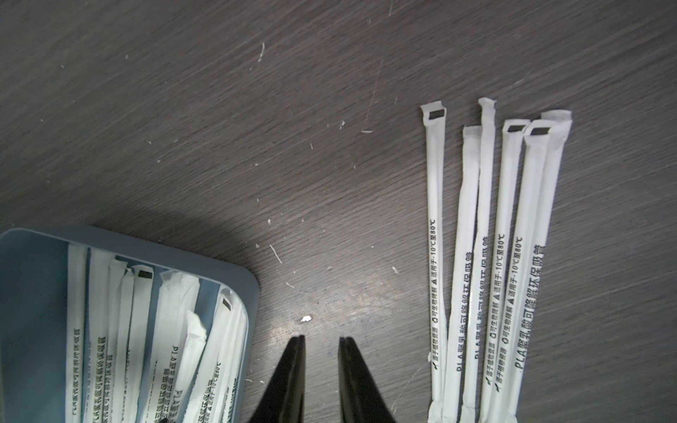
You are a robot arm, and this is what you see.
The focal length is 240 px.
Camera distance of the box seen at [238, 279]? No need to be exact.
about 17 cm
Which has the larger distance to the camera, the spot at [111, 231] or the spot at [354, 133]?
the spot at [111, 231]
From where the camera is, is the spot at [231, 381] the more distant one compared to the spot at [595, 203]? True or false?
true
